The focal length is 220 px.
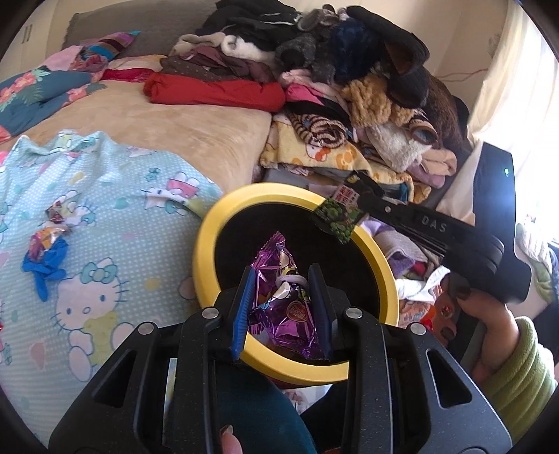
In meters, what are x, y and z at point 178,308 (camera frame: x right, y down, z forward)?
(-0.107, 0.091, 0.196)

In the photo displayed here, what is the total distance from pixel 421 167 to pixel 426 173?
1.52 inches

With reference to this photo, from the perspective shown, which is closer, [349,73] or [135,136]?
[135,136]

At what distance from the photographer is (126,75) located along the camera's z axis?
719 mm

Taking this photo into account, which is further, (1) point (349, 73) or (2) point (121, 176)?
(1) point (349, 73)

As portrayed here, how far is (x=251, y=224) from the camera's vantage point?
0.933ft

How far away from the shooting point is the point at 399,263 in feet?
1.568

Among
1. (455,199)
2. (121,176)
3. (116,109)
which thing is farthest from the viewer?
(455,199)

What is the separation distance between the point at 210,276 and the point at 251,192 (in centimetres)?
13.9

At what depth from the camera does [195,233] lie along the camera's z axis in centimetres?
26.4

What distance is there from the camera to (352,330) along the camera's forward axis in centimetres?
7.1

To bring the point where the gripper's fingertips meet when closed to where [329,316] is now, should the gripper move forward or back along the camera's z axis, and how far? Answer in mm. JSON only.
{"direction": "back", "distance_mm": 54}

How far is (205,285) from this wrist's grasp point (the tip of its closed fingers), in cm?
7.4

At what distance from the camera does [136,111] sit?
1.576 ft

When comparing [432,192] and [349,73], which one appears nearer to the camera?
[349,73]

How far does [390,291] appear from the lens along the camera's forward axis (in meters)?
0.263

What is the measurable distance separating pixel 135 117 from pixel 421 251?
94.6 cm

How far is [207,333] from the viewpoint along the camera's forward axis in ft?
0.219

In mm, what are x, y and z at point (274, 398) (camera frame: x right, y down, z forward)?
(-5, 181, 166)

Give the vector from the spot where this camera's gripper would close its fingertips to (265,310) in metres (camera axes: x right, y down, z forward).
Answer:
(-0.007, 0.010, -0.029)

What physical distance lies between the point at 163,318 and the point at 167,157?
10.00 inches

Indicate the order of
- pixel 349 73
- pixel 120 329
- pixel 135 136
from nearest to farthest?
pixel 120 329, pixel 135 136, pixel 349 73

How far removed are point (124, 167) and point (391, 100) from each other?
81.3 centimetres

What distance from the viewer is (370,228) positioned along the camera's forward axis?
59.2 cm

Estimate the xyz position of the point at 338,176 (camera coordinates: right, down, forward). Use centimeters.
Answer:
(23.9, -18.7, 83.7)

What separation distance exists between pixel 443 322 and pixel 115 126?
70.4 centimetres

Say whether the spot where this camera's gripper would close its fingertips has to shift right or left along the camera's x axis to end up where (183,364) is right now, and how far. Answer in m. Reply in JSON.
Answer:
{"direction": "left", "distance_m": 0.029}
